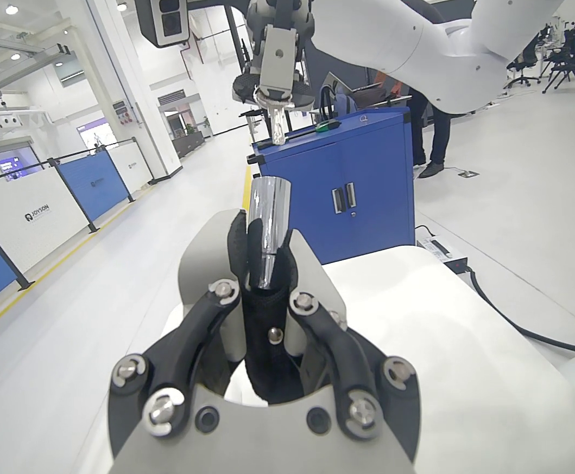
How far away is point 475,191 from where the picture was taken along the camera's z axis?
2.124m

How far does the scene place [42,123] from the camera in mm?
4686

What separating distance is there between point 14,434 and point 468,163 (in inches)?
151.24

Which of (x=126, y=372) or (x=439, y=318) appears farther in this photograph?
(x=439, y=318)

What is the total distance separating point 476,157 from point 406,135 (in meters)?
2.178

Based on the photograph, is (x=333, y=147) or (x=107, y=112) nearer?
(x=333, y=147)

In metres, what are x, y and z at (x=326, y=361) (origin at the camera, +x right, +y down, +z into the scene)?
(0.011, 0.036, 0.075)

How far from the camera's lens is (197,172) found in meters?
5.800

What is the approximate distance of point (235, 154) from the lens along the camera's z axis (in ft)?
18.677

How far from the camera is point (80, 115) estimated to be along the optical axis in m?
4.956

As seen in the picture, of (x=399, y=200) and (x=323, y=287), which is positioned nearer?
(x=323, y=287)

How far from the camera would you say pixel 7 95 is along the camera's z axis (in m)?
4.239

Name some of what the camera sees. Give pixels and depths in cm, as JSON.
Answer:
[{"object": "lock", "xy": [269, 217], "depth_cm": 11.6}]

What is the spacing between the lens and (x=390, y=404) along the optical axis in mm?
68

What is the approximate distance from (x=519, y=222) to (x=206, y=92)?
693.0 cm

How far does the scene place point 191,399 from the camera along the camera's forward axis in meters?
0.061

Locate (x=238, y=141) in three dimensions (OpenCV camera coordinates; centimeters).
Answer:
(-121.5, -235.9, 630.5)

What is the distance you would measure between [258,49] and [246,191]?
3.332 m
